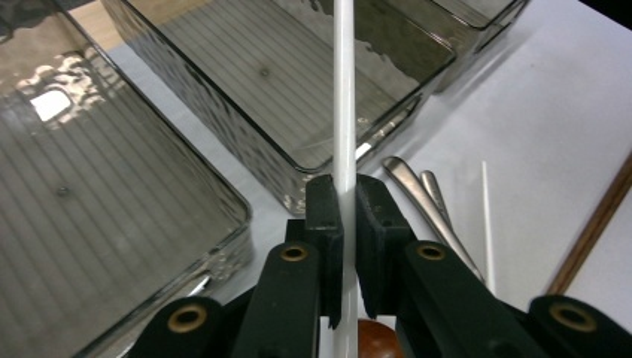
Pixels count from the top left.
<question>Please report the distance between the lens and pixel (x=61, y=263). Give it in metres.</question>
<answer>0.210</answer>
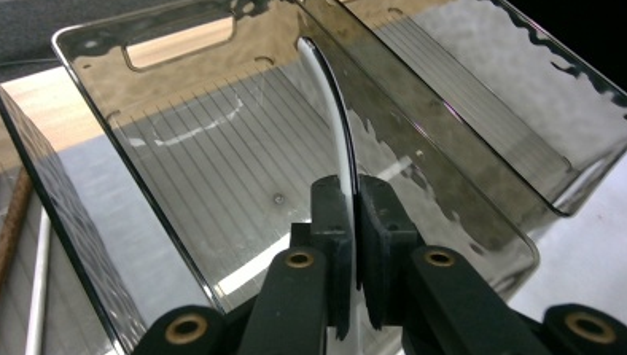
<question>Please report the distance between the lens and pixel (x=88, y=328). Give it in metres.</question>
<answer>0.194</answer>
